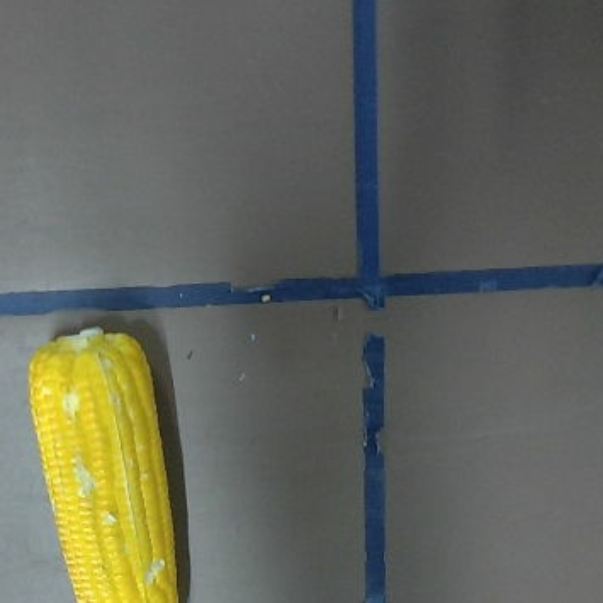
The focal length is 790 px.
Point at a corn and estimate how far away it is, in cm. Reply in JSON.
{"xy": [92, 401], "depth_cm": 31.1}
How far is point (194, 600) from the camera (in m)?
0.389
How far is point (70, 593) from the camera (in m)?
0.385
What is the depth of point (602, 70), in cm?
33.0
